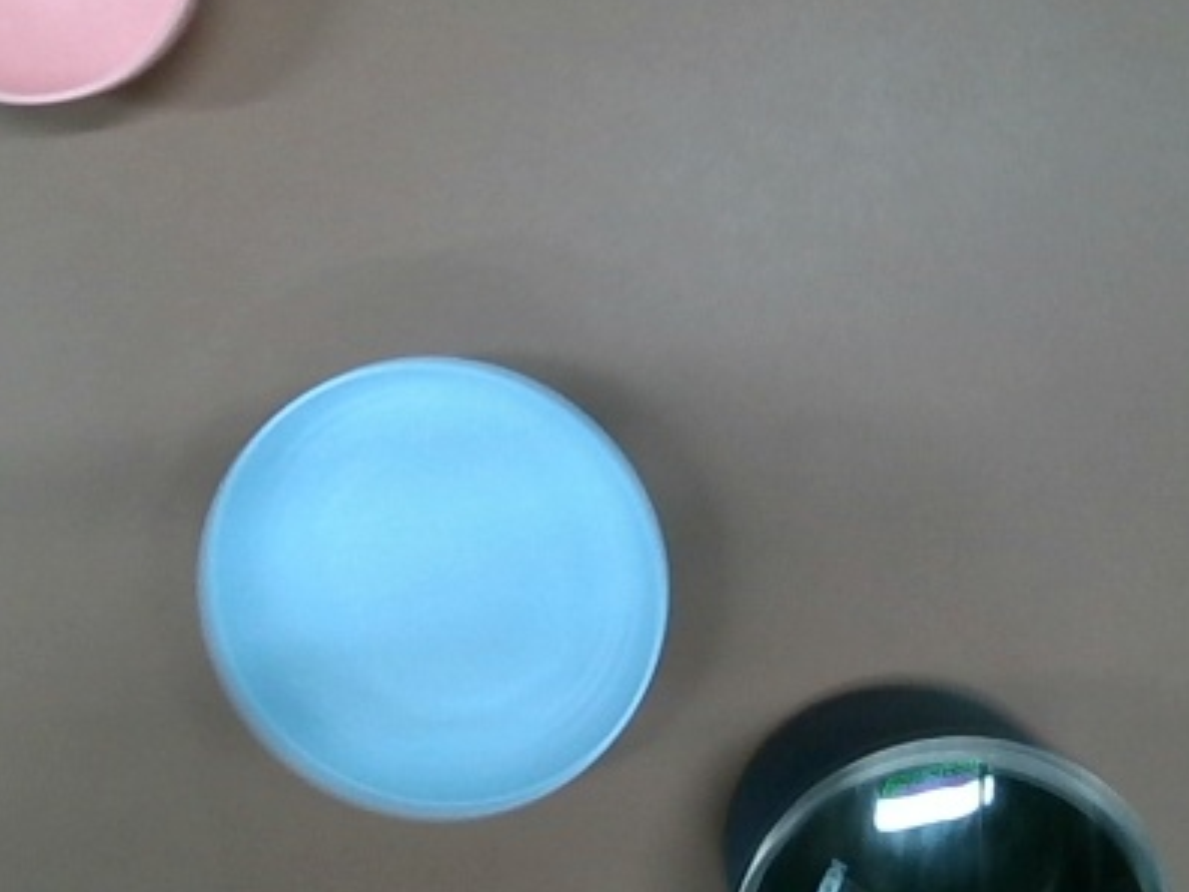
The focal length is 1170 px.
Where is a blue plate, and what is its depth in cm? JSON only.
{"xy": [436, 557], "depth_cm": 51.0}
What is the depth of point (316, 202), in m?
0.486
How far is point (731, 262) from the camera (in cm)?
48.3
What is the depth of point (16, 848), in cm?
54.7
